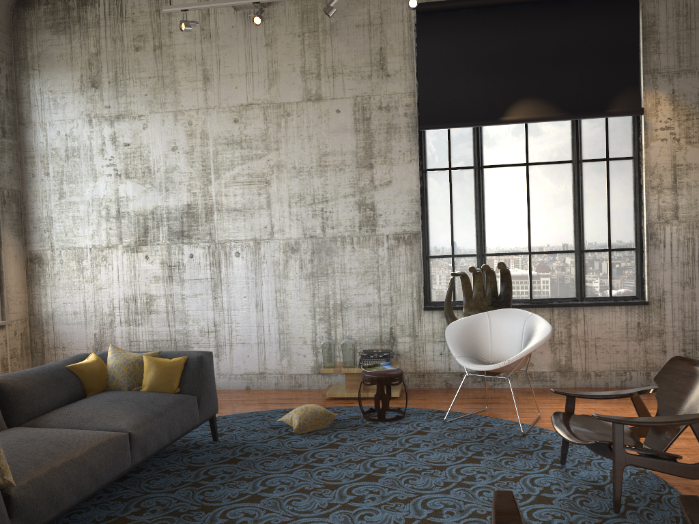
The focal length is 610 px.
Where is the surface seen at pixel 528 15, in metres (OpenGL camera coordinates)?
(2.02, 3.02, -6.86)

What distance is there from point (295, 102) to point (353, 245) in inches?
74.0

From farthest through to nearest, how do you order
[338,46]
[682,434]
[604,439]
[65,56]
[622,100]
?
[65,56] → [338,46] → [622,100] → [682,434] → [604,439]

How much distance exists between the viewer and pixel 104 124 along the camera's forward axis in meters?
7.71

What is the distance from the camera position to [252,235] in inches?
294

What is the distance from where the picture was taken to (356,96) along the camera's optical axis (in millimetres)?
7220

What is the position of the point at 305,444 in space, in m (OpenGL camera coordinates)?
(-0.38, -1.40, -5.18)

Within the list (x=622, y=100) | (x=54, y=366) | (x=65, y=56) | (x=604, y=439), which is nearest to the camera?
(x=604, y=439)

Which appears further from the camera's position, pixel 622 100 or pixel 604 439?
pixel 622 100

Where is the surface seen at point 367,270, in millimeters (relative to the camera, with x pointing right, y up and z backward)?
(218, 132, -7285)

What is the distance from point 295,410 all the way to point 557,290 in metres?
3.43

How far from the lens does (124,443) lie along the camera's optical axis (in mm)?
3868

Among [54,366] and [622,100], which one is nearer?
[54,366]

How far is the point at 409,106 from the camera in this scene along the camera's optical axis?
23.4ft

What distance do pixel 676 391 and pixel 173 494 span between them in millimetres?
3526

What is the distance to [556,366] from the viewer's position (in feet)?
23.0

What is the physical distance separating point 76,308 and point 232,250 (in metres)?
2.25

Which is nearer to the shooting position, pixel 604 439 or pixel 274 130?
pixel 604 439

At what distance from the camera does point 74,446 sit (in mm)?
3568

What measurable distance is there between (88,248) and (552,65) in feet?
20.0

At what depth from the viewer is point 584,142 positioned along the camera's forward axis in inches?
274

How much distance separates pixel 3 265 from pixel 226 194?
9.65 ft

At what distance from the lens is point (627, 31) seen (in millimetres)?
6703
